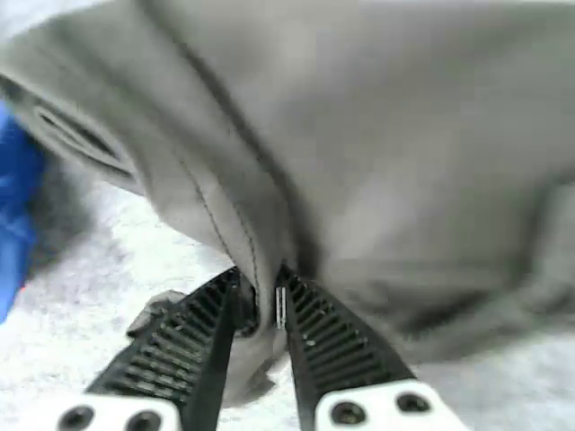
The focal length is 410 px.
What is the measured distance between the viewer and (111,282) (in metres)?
0.186

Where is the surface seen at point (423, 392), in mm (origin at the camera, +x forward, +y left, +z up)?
(76, -27, -34)

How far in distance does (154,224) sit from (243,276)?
0.218 feet

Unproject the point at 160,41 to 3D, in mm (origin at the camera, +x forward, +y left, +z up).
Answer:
(148, 42, 61)

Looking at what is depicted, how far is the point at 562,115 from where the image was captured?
14.7 cm

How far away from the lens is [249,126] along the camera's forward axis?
15.9cm

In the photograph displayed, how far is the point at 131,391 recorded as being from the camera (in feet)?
0.262

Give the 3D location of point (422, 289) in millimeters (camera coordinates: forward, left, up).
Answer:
(169, -60, -32)

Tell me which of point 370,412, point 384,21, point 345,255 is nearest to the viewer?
point 370,412

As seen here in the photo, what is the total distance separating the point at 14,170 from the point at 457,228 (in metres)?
0.178

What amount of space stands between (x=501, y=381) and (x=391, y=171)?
127 millimetres

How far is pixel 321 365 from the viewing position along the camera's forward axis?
88 mm

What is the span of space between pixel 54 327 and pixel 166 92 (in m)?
0.127

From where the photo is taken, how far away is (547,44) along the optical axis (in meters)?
0.141

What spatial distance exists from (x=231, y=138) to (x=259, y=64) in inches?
1.15

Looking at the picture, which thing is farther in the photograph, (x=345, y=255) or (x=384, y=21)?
(x=345, y=255)

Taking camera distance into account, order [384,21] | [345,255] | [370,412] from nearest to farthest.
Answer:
1. [370,412]
2. [384,21]
3. [345,255]

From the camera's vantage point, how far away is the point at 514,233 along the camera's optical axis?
162 mm

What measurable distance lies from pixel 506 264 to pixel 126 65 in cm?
16.5

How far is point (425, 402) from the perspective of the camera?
0.075 metres

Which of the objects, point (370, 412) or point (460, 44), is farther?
point (460, 44)

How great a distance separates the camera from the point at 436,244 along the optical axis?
0.534ft

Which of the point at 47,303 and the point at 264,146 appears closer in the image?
the point at 264,146
